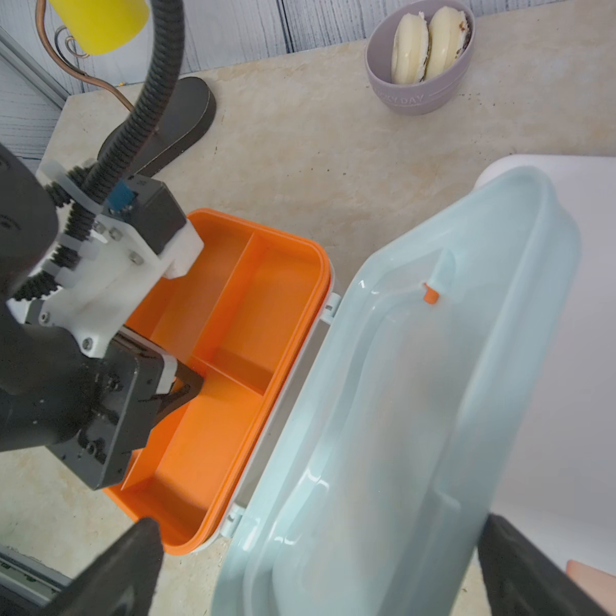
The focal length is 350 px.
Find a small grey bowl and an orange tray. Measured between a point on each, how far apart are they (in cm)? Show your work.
Small grey bowl: at (415, 99), depth ~ 37.4 cm
Orange tray: at (233, 315), depth ~ 28.4 cm
Gap across the image ~ 28.1 cm
Depth gap = 37.4 - 28.4 = 9.0 cm
Straight-line distance = sqrt(gap across the image**2 + depth gap**2) = sqrt(28.1**2 + 9.0**2) = 29.5 cm
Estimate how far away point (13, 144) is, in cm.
65.4
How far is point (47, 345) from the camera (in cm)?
15.5
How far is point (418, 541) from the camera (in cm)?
8.7
